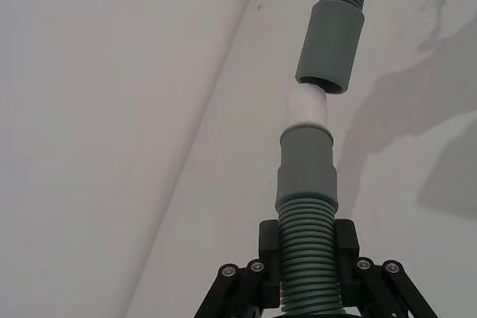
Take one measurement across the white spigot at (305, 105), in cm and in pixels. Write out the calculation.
Actual size: about 1.7 cm
Opposite edges: (288, 105), (326, 107)
Size in pixels = sqrt((326 - 288)^2 + (107 - 105)^2) = 38 px
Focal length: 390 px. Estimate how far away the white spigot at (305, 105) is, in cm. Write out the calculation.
Depth = focal length * actual size / size in pixels = 390 * 1.7 / 38 = 17.4 cm
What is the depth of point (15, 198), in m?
0.356
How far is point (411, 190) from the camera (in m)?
0.259
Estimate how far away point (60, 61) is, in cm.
38.5
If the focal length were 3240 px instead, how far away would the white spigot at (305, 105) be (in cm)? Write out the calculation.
Depth = focal length * actual size / size in pixels = 3240 * 1.7 / 38 = 144.9 cm
